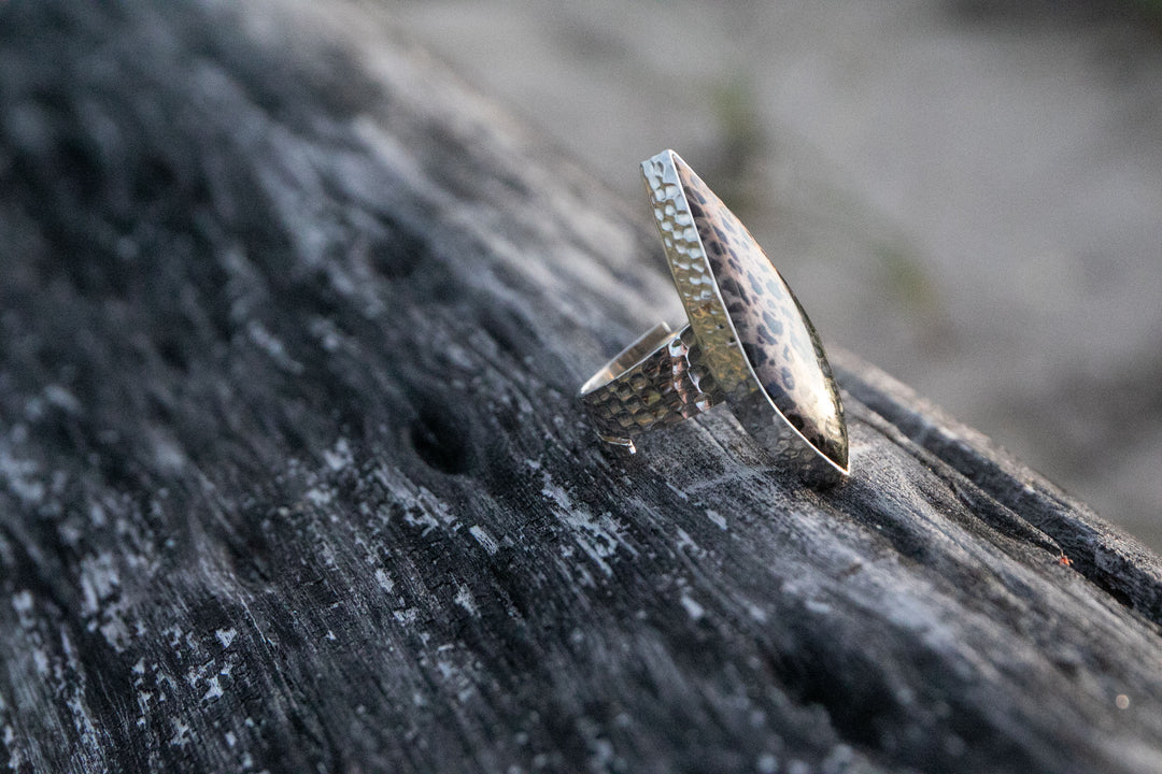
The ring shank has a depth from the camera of 0.12 meters.
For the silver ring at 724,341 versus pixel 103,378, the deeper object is pixel 103,378.
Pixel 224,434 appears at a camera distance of 0.14 meters.
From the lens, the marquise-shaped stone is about 0.12 meters away.
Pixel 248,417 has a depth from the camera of 0.14 meters.
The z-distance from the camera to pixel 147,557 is 0.13 meters.
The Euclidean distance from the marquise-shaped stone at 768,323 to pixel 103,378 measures 0.10 meters.
